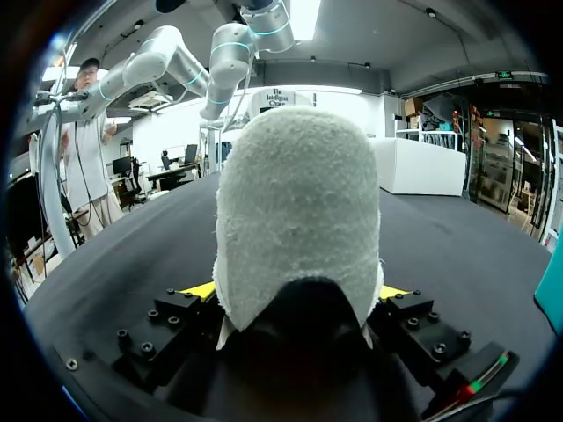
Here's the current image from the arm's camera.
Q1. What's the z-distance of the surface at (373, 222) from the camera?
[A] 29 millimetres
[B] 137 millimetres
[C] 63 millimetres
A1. [C]

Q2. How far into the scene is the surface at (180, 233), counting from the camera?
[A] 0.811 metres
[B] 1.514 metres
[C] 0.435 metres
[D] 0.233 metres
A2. [D]

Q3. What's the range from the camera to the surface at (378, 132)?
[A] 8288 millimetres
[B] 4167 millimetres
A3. [B]

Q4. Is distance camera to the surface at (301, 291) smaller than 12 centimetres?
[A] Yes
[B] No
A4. [A]

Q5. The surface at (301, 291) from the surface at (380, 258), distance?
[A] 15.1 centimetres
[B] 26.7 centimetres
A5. [A]

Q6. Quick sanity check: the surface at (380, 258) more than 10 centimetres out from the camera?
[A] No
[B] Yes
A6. [B]

